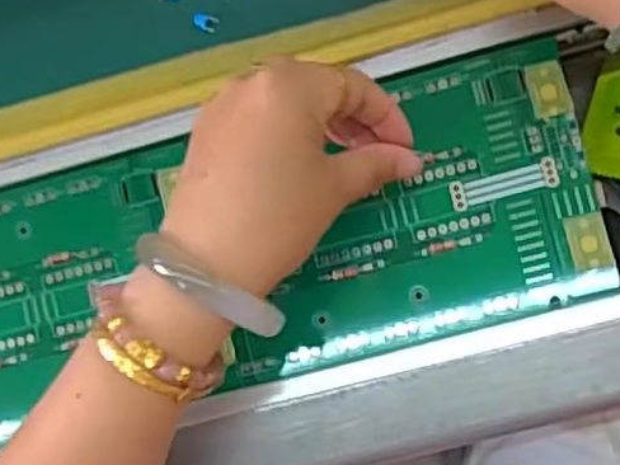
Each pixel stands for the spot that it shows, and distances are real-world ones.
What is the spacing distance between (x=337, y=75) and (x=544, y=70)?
0.119 m

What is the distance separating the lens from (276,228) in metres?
0.309

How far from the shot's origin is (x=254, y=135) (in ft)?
1.017

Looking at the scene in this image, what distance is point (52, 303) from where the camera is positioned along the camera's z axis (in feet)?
1.352

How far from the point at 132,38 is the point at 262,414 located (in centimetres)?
19.2

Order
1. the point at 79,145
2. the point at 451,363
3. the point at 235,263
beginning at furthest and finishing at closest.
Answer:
the point at 79,145, the point at 451,363, the point at 235,263

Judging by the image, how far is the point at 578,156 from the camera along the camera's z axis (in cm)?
39.1

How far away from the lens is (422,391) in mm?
370

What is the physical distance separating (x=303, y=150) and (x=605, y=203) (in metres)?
0.213

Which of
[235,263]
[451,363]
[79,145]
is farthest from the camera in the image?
[79,145]

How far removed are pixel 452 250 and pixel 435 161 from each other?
4.2cm

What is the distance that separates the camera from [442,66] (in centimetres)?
40.8

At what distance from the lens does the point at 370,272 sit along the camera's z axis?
395 millimetres

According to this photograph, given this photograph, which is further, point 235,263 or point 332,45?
point 332,45

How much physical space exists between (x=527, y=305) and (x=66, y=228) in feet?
0.737

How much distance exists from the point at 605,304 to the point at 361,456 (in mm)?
129

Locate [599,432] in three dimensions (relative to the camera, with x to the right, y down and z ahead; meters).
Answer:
(0.177, 0.123, 0.498)

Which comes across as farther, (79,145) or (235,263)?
(79,145)

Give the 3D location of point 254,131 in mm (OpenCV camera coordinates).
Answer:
(-20, -35, 311)

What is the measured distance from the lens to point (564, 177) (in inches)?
15.35

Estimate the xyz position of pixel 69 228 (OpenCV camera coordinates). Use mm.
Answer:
(-118, -1, 418)

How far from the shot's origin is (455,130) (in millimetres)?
400
